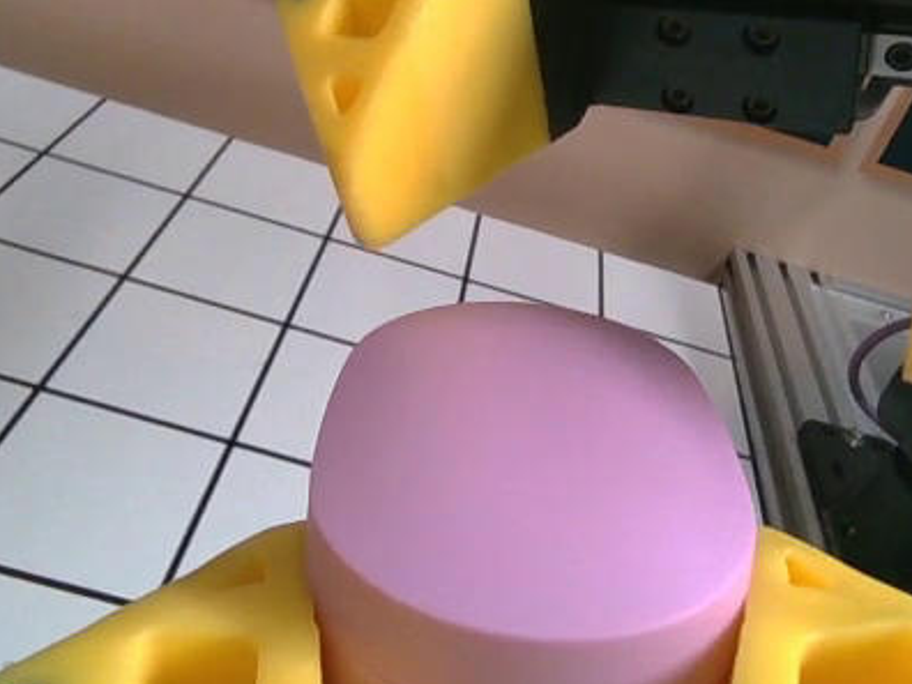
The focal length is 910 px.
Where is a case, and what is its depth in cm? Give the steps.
Pixel: (535, 510)
Endpoints: (307, 555), (754, 555)
Span in pixels = 754 - 307 = 447 px
Physical span ~ 3.6 cm
Depth = focal length * physical span / span in pixels = 910 * 3.6 / 447 = 7.3 cm
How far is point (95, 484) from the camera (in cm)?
42.1
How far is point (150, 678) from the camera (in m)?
0.069
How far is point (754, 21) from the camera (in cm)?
15.9
